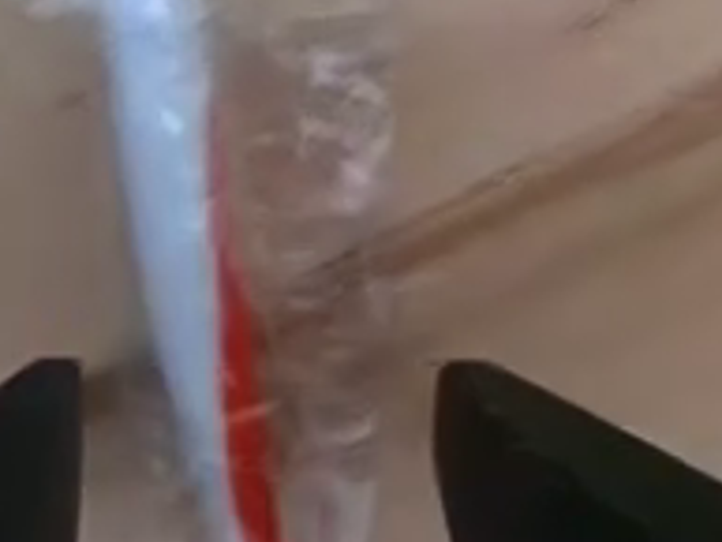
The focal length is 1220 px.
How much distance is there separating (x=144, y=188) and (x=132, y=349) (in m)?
0.019

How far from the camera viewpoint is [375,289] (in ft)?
0.368

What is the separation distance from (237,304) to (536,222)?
0.030m

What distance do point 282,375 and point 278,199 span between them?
0.016m

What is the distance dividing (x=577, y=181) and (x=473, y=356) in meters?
0.019

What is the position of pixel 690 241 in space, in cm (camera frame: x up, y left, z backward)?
(0.3, -3.0, -11.9)

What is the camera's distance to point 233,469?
0.106m

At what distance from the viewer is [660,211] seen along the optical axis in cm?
11.8

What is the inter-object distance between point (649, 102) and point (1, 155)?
0.059 m

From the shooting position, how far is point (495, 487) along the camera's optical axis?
9.4 cm

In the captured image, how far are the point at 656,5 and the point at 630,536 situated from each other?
0.055m

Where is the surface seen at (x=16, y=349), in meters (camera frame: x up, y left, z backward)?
(-0.007, 0.033, -0.112)

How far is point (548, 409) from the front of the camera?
0.097 meters

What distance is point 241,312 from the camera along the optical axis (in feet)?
0.344

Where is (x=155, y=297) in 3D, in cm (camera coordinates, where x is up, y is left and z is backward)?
(-0.2, 1.8, -10.3)

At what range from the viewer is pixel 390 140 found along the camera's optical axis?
0.357ft

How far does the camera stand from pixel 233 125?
106mm

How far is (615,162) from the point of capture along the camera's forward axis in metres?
0.116
